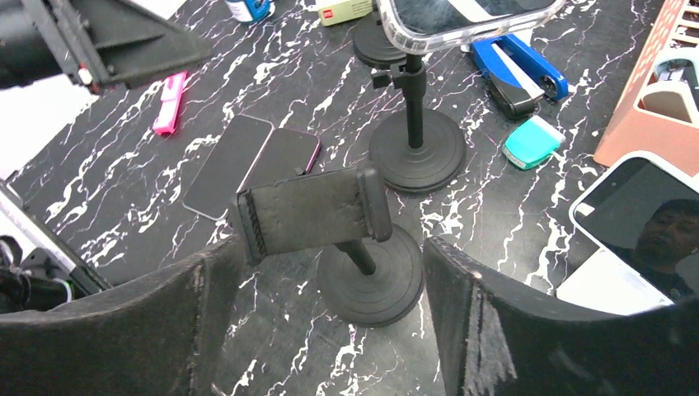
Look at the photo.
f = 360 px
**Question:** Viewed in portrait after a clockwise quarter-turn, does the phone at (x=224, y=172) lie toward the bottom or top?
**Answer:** top

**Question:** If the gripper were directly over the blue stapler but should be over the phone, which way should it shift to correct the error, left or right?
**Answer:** left

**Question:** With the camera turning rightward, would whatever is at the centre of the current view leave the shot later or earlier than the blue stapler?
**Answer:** earlier

